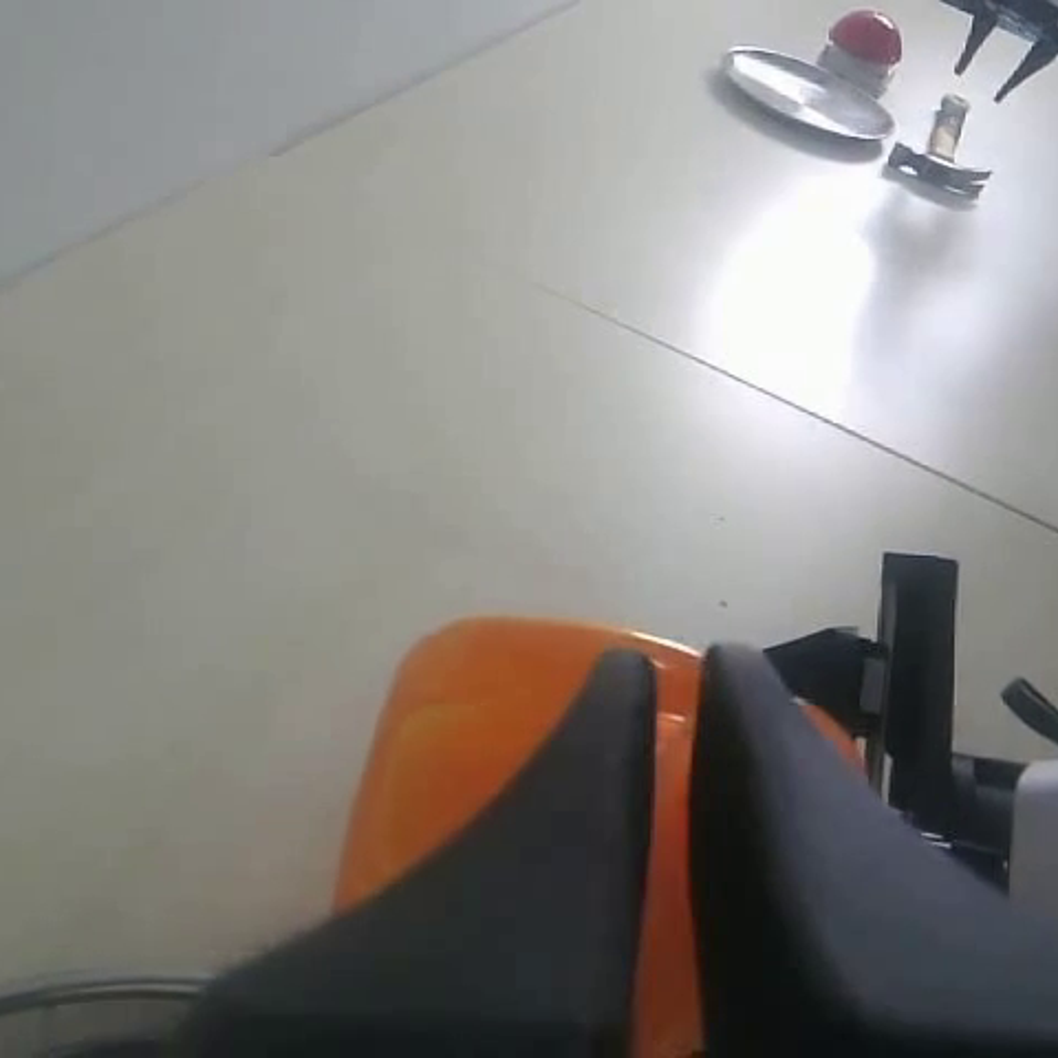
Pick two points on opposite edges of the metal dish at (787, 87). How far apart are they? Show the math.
Actual span ≈ 17.2 cm
Opposite edges: (724, 57), (891, 131)
Span in the image = √((891 - 724)² + (131 - 57)²) = 183 px
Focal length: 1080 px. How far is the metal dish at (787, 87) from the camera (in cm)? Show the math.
Distance = focal length · actual span / span in the image = 1080 · 17.2 / 183 = 101.5 cm
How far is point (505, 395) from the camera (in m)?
0.598
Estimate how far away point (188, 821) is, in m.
0.378
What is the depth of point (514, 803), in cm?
8.2
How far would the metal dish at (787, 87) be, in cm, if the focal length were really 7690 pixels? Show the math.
Distance = focal length · actual span / span in the image = 7690 · 17.2 / 183 = 722.8 cm
